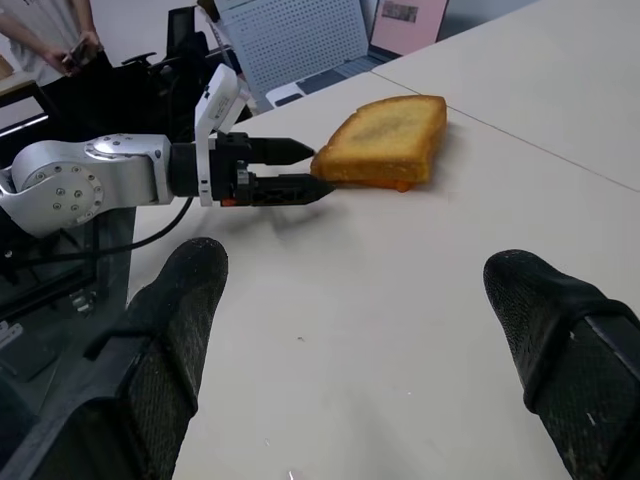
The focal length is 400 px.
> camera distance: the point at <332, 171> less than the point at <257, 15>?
yes
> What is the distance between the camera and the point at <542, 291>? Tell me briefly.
Roughly 7.8cm from the viewpoint.
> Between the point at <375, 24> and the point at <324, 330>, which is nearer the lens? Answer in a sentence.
The point at <324, 330> is closer.
